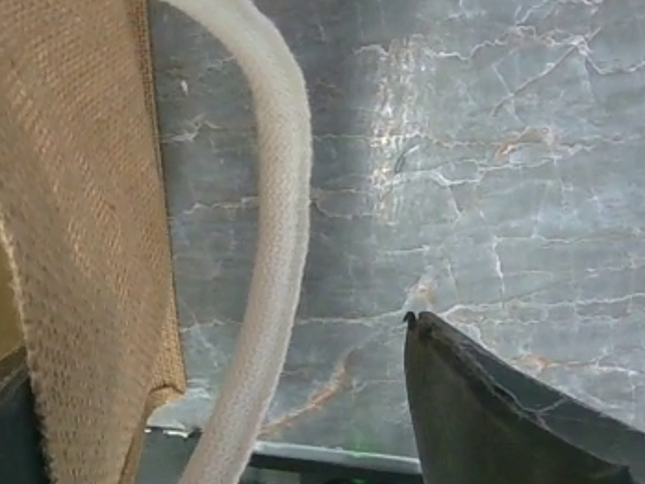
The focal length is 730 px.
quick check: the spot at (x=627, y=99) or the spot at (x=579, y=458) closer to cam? The spot at (x=579, y=458)
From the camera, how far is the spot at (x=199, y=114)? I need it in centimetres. About 33.5 centimetres
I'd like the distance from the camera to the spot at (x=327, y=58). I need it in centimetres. About 32.3 centimetres
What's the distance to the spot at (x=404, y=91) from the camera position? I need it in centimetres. About 32.8 centimetres
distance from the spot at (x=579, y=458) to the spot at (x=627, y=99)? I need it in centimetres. About 28.2 centimetres
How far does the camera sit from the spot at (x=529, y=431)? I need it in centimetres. About 9.0 centimetres
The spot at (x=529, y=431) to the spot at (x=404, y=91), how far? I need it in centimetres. About 25.5 centimetres
